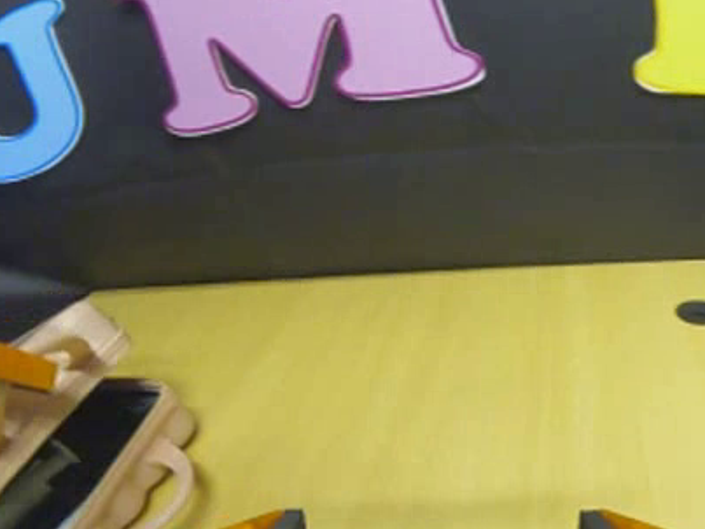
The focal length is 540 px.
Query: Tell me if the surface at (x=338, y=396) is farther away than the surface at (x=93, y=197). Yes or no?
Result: no
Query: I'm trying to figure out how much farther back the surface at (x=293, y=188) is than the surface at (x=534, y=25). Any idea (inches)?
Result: ~7.7 inches
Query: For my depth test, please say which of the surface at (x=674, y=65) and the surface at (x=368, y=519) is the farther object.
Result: the surface at (x=674, y=65)
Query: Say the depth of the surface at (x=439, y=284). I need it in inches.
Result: ~26.9 inches
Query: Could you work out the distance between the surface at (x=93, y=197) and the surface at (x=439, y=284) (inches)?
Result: ~20.8 inches
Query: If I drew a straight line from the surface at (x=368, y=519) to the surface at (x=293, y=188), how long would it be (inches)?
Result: ~17.4 inches
